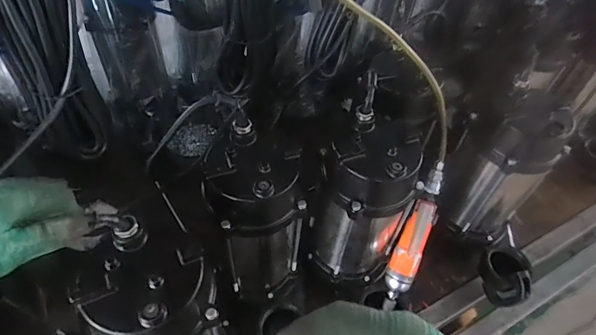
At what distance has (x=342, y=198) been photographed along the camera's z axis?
0.504 metres

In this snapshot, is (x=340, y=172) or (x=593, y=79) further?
(x=593, y=79)

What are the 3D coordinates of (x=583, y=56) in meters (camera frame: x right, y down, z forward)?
(0.546, -0.212, 0.769)

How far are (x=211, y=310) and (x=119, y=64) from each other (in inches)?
21.98

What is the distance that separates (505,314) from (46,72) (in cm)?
78.1

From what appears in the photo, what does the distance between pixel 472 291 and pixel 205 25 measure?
698 millimetres

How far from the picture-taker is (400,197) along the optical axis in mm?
507

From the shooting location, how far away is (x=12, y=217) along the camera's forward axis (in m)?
0.292

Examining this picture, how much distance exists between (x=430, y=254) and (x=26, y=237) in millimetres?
667

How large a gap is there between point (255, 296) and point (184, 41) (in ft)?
1.754

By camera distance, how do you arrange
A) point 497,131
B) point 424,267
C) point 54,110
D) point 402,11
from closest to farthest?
1. point 54,110
2. point 497,131
3. point 424,267
4. point 402,11

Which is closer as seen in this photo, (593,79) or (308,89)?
(593,79)

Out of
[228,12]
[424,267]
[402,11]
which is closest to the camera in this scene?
[228,12]

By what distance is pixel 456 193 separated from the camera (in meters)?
0.683

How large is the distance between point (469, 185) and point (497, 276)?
16.3 cm

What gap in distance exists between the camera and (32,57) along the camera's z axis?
37.0 cm

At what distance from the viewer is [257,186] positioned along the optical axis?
438 millimetres

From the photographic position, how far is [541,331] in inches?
68.95

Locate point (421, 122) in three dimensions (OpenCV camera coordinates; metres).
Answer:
(0.185, -0.067, 0.604)

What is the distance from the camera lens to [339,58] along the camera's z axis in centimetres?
58.4

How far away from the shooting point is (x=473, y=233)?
2.261 feet

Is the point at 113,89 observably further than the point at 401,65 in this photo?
Yes

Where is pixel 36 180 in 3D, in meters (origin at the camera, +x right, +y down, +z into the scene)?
(-0.215, 0.011, 0.329)
